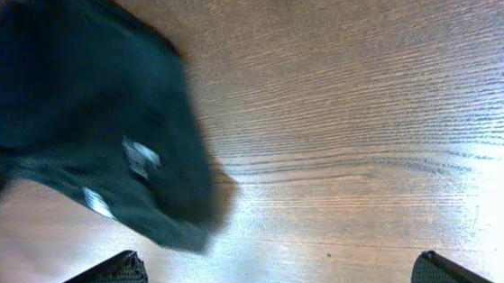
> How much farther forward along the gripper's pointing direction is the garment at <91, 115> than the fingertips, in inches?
The garment at <91, 115> is 7.7 in ahead.
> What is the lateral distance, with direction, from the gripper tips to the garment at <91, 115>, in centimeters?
My estimate is 17.9 cm to the left.
